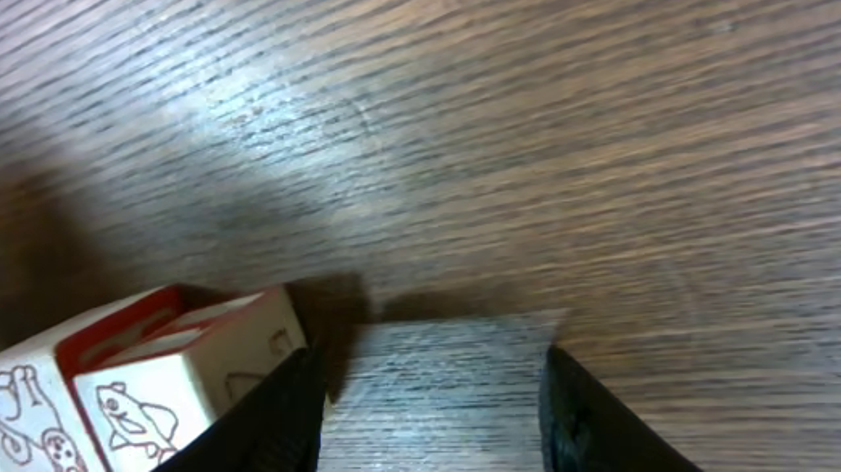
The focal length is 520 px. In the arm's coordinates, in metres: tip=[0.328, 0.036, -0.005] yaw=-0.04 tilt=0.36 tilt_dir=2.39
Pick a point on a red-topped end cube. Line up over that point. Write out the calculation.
Red-topped end cube: pixel (149, 374)
Going straight down, the gripper lands at: (446, 346)
Error right in the picture ≈ -0.045 m
Error up in the picture ≈ 0.003 m
Picture right, in the arm's axes = (cos(yaw), sin(yaw)) = (cos(-0.04), sin(-0.04)) = (0.999, -0.040)
Picture up, in the arm's axes = (-sin(yaw), cos(yaw)) = (0.040, 0.999)
Move = error right · picture right + error up · picture up = -0.045 · (0.999, -0.040) + 0.003 · (0.040, 0.999) = (-0.045, 0.005) m
New position = tip + move = (0.328, 0.036) + (-0.045, 0.005) = (0.283, 0.041) m
Distance to move = √((-0.045)² + 0.005²) = 0.045 m
Lined up before moving (within 0.02 m)? 0.045 ≥ 0.02, so no
